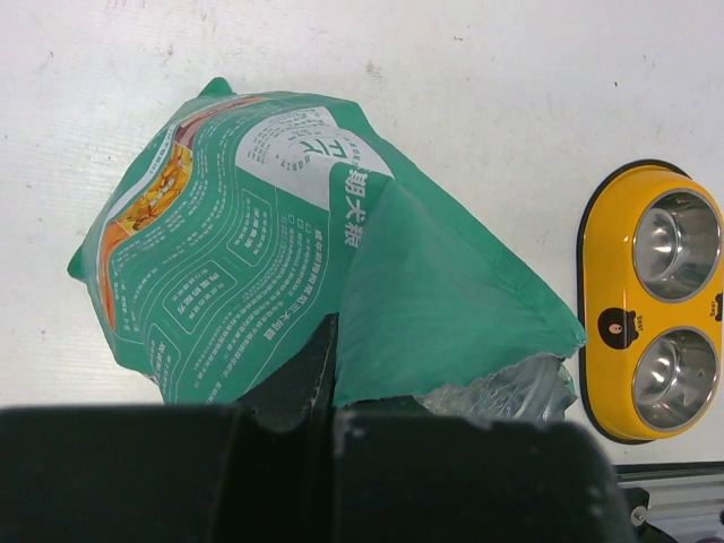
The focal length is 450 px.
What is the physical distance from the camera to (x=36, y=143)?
0.383m

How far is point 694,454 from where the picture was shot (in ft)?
2.137

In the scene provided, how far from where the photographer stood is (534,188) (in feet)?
1.712

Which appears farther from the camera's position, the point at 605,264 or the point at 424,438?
the point at 605,264

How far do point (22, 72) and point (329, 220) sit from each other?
0.384 meters

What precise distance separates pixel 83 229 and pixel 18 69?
5.52 inches

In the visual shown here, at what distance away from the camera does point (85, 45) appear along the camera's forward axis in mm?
384

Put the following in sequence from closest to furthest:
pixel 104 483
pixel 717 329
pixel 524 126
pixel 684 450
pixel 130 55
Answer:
pixel 104 483
pixel 130 55
pixel 524 126
pixel 717 329
pixel 684 450

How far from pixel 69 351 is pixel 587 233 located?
22.80 inches

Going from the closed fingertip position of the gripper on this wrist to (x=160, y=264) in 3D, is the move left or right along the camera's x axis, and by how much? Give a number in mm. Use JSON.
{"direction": "left", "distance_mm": 85}

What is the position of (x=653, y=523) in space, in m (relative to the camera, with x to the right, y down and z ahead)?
(0.431, 0.362, 0.646)

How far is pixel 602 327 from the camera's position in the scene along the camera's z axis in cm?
54.6

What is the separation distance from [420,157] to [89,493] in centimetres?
47.9

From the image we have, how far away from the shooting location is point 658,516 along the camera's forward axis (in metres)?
0.648

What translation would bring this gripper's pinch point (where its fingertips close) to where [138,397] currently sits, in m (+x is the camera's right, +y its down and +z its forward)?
(-0.210, 0.101, 0.281)

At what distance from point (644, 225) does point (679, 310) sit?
116 mm

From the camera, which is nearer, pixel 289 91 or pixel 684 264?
pixel 289 91

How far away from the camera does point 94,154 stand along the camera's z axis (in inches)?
15.57

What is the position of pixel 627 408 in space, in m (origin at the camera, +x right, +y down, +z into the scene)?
(0.333, 0.164, 0.547)

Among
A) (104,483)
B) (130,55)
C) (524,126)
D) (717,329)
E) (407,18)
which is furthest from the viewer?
(717,329)

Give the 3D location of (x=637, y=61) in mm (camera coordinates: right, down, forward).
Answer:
(341, -264, 540)

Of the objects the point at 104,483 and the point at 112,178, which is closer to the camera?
the point at 104,483

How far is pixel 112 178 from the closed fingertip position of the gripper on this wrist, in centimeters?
35.1

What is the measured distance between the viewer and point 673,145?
0.570 m

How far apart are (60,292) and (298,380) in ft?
1.332

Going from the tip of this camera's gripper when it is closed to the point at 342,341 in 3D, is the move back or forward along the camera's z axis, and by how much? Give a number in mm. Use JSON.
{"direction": "back", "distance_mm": 33}

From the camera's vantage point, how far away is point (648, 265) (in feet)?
1.785
